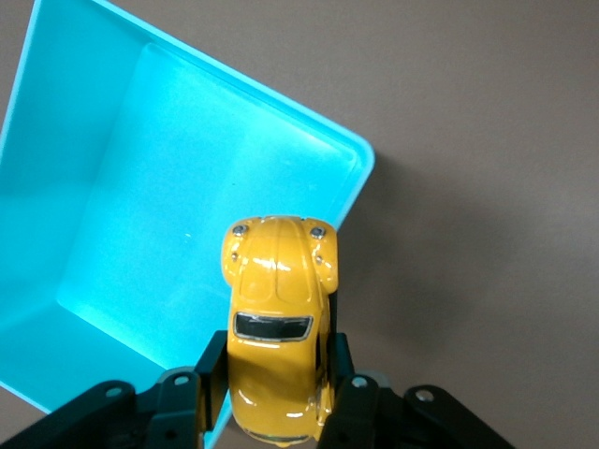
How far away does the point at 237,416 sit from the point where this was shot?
0.145 m

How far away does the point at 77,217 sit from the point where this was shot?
0.364 m

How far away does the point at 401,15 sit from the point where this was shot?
0.290 m

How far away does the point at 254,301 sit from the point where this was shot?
0.138 m

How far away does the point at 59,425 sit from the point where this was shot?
0.094 m

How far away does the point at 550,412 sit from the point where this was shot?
0.335 m

